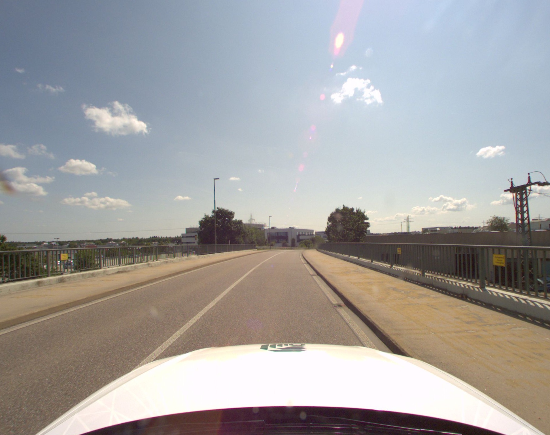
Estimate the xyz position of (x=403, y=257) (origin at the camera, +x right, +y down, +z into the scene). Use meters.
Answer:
(4.52, 1.40, 9.52)

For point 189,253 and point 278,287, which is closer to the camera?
point 278,287

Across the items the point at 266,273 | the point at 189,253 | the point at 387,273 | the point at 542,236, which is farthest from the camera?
the point at 542,236

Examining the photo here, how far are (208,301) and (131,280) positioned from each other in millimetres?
4517

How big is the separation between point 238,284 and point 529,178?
806 inches

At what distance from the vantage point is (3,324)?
487cm

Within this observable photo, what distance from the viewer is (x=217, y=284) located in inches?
371

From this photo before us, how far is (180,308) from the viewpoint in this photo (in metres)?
6.18

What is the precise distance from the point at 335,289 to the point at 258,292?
2.24 meters

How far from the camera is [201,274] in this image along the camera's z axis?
12570 millimetres

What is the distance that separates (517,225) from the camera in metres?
18.6

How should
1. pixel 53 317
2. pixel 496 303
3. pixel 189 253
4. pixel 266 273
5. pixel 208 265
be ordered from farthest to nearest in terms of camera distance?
pixel 189 253 > pixel 208 265 > pixel 266 273 > pixel 53 317 > pixel 496 303

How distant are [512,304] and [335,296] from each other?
11.9 ft

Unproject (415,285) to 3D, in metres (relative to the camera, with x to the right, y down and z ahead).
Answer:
(3.93, 1.88, 7.50)

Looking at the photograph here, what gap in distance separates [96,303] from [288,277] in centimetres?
671

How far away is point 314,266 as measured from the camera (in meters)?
14.2

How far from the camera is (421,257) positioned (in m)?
8.13

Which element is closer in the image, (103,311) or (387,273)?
(103,311)

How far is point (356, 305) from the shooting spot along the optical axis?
18.4ft

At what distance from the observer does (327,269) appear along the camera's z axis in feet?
41.3

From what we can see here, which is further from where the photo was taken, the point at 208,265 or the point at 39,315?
the point at 208,265

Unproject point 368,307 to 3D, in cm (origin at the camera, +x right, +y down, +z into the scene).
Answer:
(190, 181, 544)

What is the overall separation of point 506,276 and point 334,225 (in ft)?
159
